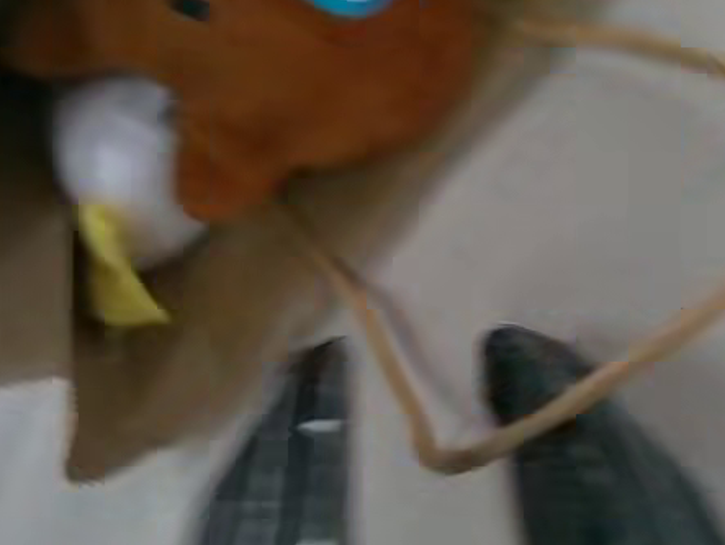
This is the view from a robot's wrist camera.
> Give me the depth of the white plush toy at 131,161.
6.0 in
> What depth would a depth sensor at the camera report for the brown plush toy at 277,45?
5.1 in
> Not the pixel distance, the real one: how far is the brown plush toy at 277,45 from the white plush toy at 131,161?
1.9 in
> Is distance camera to point 557,398 smaller than 5 in?
yes
> Measure the straight-line distance from point 604,56 to point 115,210.
4.5 in
> Do you think point 171,421 or point 337,51 is closer to the camera?
point 337,51
> how far away is point 115,210 from the camera in this shot
6.2 in
